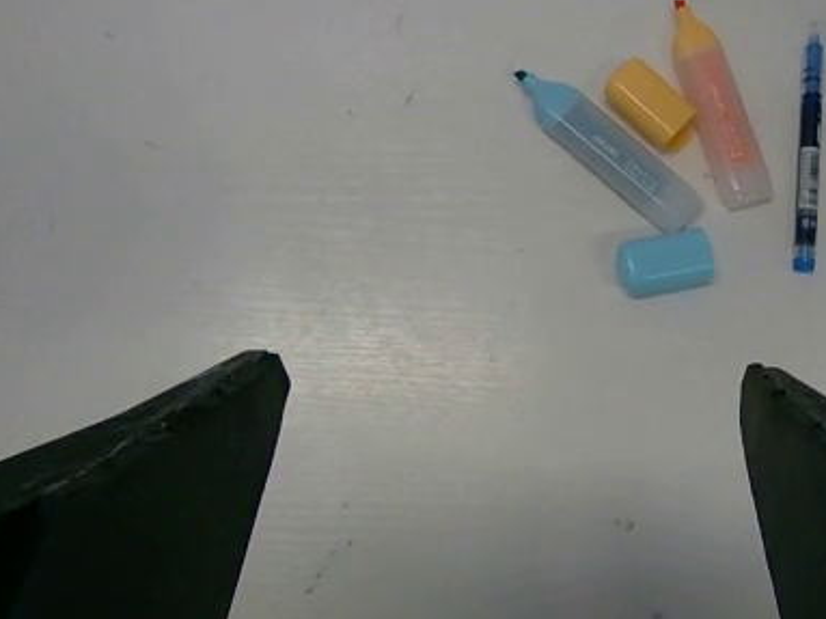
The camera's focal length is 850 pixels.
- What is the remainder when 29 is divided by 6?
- Five
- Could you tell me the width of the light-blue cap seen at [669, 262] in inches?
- 1.0 inches
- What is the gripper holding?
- Nothing, it's empty.
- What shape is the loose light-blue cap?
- It is roughly cylindrical, with a rounded closed end.
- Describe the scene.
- A pale tabletop has two uncapped highlighters, one blue and one orange, with their caps lying loose nearby. A slim blue pen lies at the right edge. Two dark gripper fingers reach in from the lower corners.
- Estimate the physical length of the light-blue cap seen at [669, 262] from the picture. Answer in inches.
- 1.7 inches
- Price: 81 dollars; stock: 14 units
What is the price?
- The price is 81 dollars.
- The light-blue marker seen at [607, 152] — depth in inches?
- 14.8 inches
